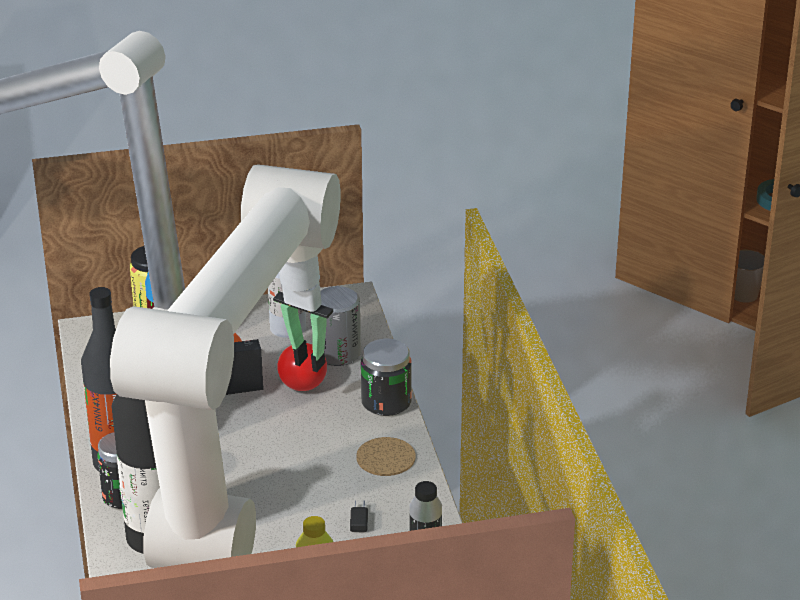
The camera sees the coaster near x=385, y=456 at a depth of 2.84 m.
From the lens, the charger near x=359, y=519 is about 2.70 m away.
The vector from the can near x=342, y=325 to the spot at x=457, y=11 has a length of 2.94 m.
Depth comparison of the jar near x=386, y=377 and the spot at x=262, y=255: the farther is the jar near x=386, y=377.
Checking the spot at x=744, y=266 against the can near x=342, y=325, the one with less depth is the can near x=342, y=325.
